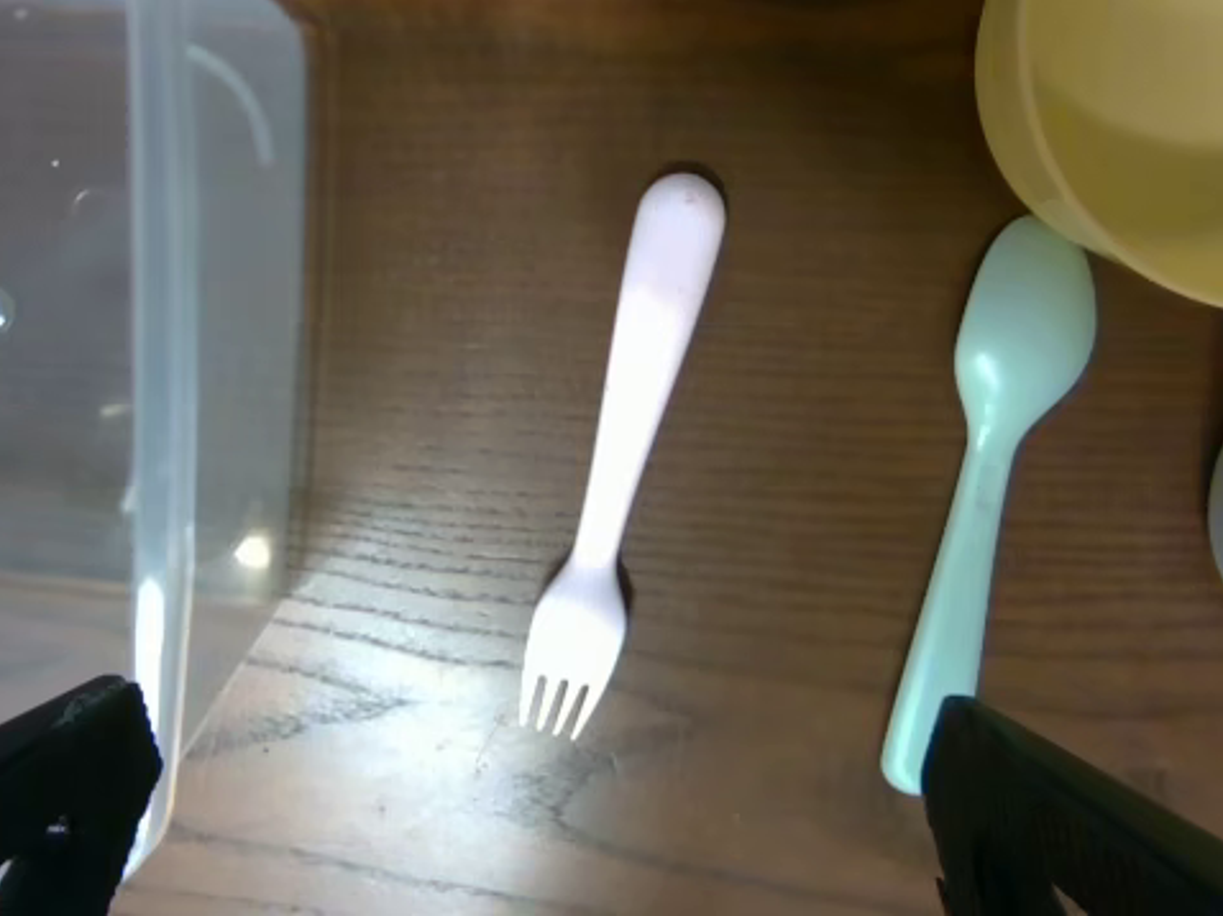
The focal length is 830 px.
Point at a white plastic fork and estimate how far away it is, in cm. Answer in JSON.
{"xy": [576, 630], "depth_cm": 22.6}
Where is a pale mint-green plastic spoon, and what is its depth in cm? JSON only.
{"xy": [1027, 336], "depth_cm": 20.3}
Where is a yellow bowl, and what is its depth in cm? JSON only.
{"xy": [1162, 98], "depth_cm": 19.7}
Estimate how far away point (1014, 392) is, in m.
0.206
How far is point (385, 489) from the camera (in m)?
0.230
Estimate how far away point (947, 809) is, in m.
0.090
